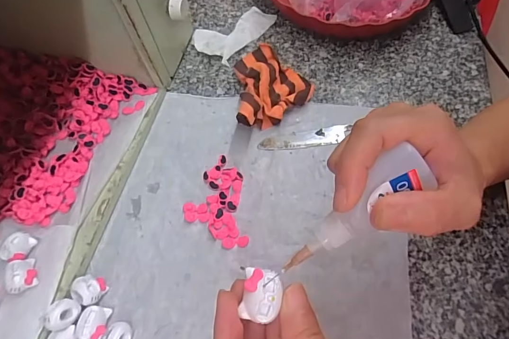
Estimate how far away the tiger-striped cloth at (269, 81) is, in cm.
42.7
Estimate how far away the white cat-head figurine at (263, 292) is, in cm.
19.5
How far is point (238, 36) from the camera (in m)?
0.484
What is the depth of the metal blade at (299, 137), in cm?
40.7
